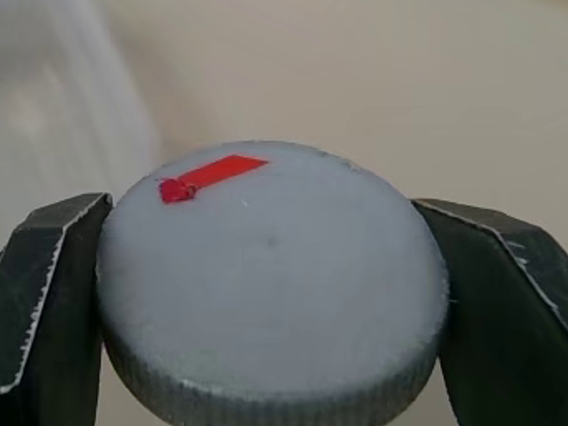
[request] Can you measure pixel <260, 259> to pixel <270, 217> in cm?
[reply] It comes to 0.7cm.
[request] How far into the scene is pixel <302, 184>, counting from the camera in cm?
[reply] 9.7cm.
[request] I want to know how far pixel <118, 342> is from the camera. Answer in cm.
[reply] 7.9cm.
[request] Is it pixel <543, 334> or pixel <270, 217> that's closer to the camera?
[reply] Pixel <543, 334> is closer.
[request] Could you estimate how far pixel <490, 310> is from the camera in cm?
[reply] 8.0cm.
